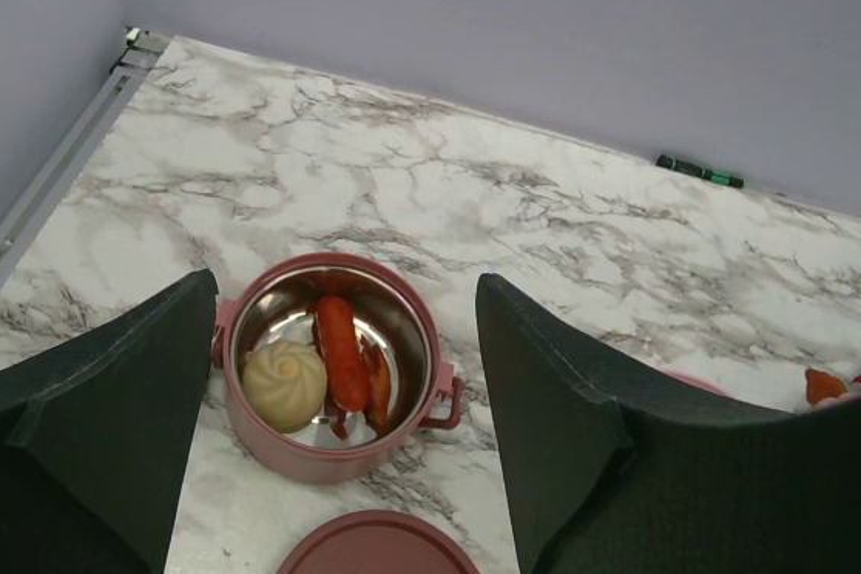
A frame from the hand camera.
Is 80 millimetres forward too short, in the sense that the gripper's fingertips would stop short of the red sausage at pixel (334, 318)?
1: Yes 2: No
1
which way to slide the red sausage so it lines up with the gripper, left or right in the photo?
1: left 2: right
2
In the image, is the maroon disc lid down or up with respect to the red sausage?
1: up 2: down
2
